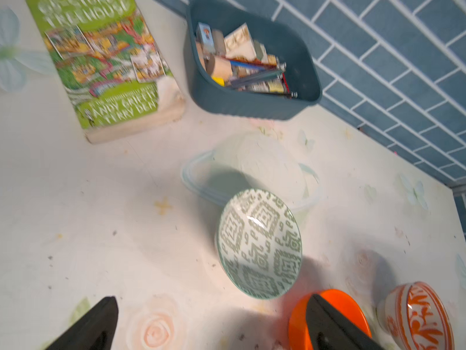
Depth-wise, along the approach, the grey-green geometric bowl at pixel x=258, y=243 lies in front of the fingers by six inches.
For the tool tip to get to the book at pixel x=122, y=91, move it four inches left, three inches up and eight inches forward.
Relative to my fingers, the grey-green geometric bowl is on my right.
